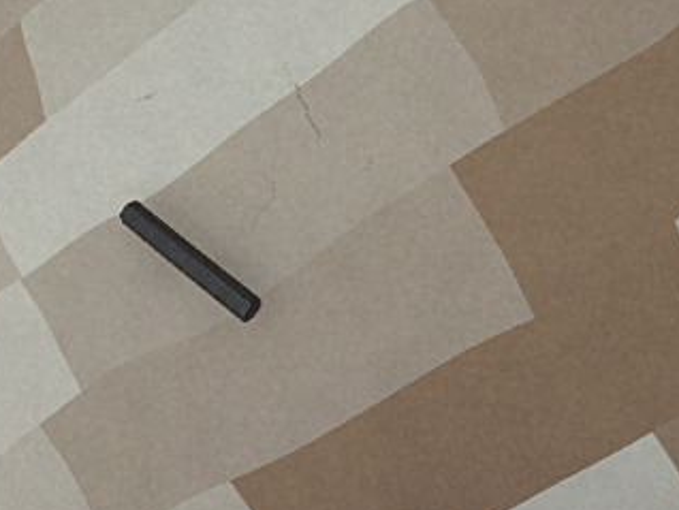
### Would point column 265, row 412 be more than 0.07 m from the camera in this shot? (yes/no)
yes

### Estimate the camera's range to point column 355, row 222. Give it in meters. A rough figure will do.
approx. 0.13 m

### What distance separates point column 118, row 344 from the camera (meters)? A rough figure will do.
approx. 0.14 m

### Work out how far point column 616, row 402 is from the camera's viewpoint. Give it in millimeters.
approx. 111 mm

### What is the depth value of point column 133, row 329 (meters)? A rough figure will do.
approx. 0.13 m

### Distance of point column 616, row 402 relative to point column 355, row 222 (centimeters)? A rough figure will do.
approx. 6 cm

